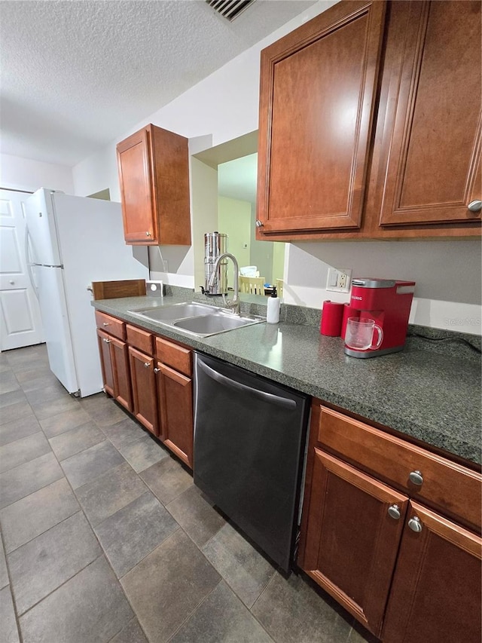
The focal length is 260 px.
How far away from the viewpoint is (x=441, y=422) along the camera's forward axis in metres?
0.63

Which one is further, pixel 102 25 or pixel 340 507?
pixel 102 25

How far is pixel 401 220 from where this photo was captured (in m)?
0.87

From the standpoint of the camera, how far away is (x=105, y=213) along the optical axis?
2236 mm

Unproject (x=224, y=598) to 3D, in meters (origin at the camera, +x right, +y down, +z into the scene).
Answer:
(-0.07, 1.07, 1.00)

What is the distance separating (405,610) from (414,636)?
72 mm

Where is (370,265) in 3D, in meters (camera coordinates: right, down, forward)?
(0.62, -0.27, 1.25)

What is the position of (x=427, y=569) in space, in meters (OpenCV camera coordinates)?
(0.49, 0.65, 0.68)

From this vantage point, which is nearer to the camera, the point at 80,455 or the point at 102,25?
the point at 102,25

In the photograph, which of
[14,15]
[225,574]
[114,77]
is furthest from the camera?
[114,77]

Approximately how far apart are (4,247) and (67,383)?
2.18m

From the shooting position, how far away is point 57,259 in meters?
2.05

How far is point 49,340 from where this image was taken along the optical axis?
2.57 m

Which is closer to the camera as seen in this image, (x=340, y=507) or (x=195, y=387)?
(x=340, y=507)

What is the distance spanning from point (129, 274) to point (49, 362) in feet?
4.93

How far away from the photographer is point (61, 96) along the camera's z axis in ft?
6.63

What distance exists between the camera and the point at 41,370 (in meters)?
2.92

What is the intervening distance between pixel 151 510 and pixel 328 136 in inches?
74.8

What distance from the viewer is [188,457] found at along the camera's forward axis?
1.47m

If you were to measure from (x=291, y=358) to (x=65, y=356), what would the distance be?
212cm

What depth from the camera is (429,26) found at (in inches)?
29.9

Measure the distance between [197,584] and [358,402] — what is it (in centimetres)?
102

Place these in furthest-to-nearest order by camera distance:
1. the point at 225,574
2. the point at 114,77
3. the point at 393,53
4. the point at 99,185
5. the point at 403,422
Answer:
the point at 99,185
the point at 114,77
the point at 225,574
the point at 393,53
the point at 403,422
